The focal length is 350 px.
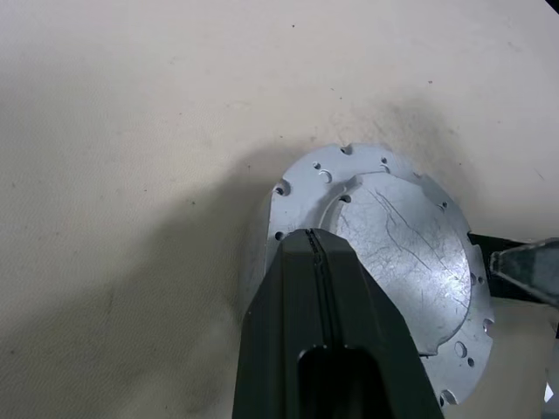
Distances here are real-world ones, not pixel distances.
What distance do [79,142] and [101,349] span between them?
6.9 centimetres

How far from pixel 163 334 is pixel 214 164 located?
6.6 cm

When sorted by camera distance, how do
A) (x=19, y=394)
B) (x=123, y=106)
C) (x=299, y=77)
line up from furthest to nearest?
(x=299, y=77) > (x=123, y=106) > (x=19, y=394)

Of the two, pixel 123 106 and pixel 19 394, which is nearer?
pixel 19 394

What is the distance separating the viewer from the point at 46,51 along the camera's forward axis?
0.410 ft

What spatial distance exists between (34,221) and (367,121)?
16.1 centimetres

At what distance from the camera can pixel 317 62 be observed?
0.190m

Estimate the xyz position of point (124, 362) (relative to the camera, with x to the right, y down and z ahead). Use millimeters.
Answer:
(-45, 45, 100)

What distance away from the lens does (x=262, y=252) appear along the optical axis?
4.06 inches

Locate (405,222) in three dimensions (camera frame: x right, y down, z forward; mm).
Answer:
(44, 4, 120)

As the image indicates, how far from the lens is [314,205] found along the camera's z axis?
11.2 centimetres

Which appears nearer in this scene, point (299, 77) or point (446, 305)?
point (446, 305)

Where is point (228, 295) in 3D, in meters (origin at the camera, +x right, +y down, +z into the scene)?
(-0.018, 0.030, 0.121)

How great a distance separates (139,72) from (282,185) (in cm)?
8.0

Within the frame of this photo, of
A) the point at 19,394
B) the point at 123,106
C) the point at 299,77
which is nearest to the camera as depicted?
the point at 19,394

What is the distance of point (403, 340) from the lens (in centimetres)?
6.0

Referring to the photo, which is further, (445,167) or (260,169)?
(445,167)

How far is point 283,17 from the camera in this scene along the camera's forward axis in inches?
7.49

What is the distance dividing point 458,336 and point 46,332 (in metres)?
0.128

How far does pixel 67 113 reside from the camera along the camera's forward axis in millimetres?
120

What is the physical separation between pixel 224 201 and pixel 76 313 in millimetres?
62

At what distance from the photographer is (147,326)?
10.6 cm

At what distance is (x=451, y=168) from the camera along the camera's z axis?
21.1cm
